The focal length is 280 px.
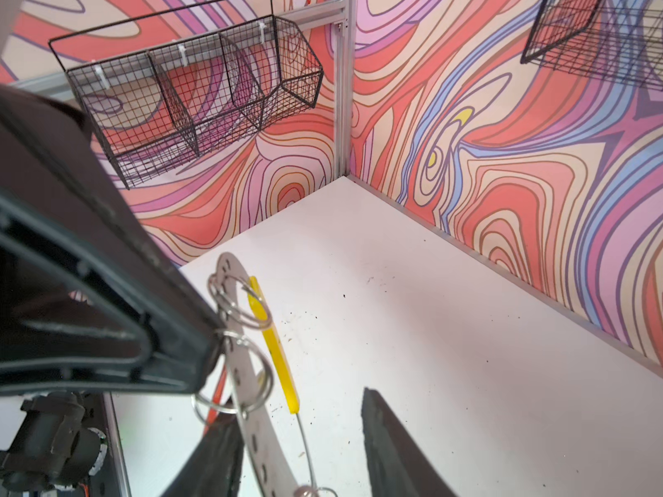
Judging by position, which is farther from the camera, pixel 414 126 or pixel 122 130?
pixel 414 126

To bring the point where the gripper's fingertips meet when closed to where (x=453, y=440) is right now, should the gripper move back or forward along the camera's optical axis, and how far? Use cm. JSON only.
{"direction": "forward", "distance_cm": 32.0}

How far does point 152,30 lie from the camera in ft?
1.351

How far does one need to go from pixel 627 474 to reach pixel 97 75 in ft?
2.897

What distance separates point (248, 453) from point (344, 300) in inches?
19.55

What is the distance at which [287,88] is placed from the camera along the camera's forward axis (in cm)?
59.1

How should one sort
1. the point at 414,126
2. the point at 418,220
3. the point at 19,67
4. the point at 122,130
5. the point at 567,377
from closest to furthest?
the point at 19,67 → the point at 122,130 → the point at 567,377 → the point at 414,126 → the point at 418,220

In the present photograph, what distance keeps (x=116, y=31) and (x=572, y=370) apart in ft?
2.814

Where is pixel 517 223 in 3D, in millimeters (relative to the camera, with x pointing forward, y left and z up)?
(580, -352, 45)

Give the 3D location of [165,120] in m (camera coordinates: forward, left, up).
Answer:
(0.486, 0.312, 0.224)

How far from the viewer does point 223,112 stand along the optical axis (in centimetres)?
54.5

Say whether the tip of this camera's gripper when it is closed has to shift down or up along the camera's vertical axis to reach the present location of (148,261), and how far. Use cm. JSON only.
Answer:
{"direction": "up", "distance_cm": 4.7}

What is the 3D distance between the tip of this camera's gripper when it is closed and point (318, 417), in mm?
383

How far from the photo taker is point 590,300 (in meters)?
0.545

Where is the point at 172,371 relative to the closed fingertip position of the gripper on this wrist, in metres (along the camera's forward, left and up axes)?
(-0.033, 0.025, 0.024)

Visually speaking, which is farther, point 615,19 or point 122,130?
point 122,130

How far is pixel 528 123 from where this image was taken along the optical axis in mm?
497

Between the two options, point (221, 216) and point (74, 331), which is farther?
point (221, 216)

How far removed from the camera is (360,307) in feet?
1.818

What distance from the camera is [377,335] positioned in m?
0.515

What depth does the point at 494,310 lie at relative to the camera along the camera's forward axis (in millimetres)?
553

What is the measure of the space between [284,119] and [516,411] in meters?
0.689

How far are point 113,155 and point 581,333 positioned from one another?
33.39 inches

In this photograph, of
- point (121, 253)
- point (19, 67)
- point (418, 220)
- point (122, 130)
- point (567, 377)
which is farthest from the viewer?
point (418, 220)

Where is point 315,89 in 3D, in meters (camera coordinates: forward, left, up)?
(0.517, 0.032, 0.278)

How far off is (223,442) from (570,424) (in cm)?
54.5

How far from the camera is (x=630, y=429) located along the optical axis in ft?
1.420
